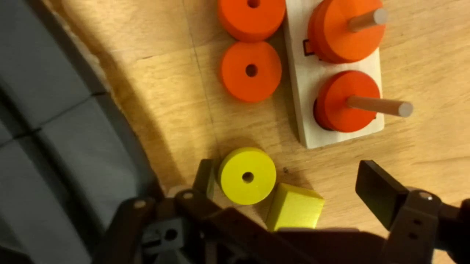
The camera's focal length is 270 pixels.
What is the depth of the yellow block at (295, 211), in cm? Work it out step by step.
Real span ≈ 3.2 cm
Endpoints: (271, 204), (319, 218)
Apparent span = √((319 - 271)² + (218 - 204)²) = 50 px
Distance from the camera = focal length × real span / apparent span = 270 × 3.2 / 50 = 17.3 cm
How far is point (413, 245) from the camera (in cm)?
7.9
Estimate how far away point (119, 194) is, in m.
0.13
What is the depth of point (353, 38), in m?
0.14
